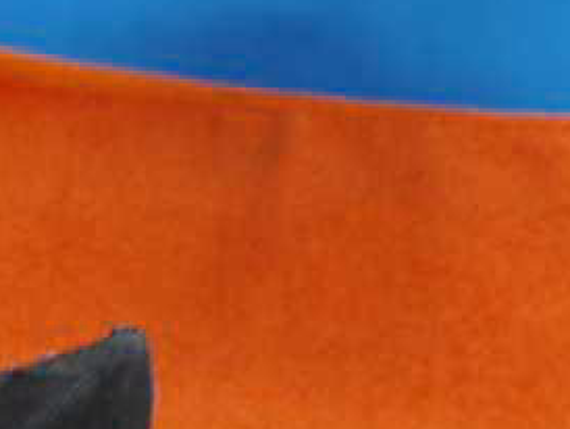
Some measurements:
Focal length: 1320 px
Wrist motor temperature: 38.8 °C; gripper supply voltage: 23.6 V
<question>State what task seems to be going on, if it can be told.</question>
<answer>Unclear; only plain surfaces and a dark tip are visible</answer>
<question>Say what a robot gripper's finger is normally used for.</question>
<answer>Gripping and holding objects</answer>
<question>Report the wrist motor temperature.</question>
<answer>38.8 °C</answer>
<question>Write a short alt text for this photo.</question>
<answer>Blurry close-up of orange and blue surfaces with a dark tip</answer>
<question>What's the depth of the point seen at (265,290) in this frame? (in metres)</question>
<answer>0.361 m</answer>
